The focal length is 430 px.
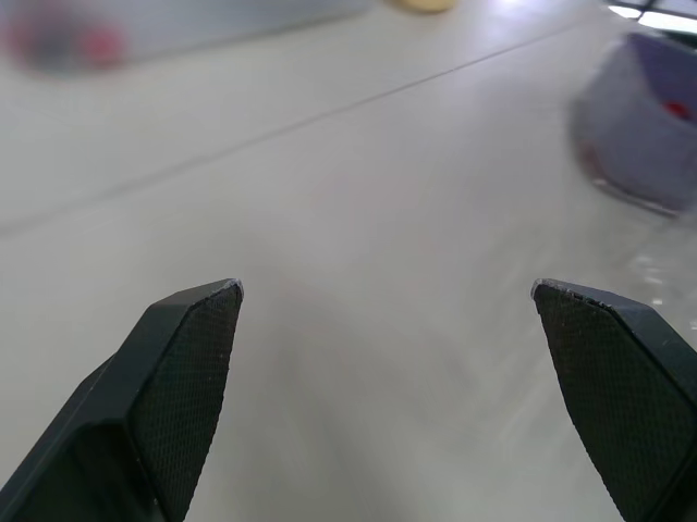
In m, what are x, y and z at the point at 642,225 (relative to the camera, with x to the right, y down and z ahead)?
(0.231, -0.027, 0.335)

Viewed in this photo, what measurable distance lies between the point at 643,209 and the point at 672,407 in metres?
0.356

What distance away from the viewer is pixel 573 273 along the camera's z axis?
28.0 centimetres

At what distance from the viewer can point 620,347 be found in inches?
2.75

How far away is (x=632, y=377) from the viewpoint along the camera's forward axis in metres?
0.067

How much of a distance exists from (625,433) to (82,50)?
336mm

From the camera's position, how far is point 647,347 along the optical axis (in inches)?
2.56

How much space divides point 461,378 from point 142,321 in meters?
0.172

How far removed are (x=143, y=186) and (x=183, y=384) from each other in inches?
7.92

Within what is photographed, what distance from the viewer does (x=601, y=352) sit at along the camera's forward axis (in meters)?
0.075

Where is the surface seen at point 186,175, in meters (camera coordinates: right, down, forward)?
(-0.096, -0.050, 0.251)

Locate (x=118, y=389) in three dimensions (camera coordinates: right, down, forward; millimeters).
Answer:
(-32, 18, 58)

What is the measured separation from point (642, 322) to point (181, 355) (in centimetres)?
7.5

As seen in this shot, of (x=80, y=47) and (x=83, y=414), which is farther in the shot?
(x=80, y=47)

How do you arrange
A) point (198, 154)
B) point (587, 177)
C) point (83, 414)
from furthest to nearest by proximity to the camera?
point (587, 177), point (198, 154), point (83, 414)

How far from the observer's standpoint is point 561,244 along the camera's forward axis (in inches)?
11.59

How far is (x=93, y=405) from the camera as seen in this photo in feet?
0.184

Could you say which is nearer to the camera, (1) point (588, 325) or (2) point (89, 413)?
(2) point (89, 413)

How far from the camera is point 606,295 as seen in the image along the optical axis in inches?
3.16

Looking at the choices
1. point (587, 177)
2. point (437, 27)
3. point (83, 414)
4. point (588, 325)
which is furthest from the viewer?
point (437, 27)

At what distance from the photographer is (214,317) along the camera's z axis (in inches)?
3.26

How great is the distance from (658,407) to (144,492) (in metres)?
0.075
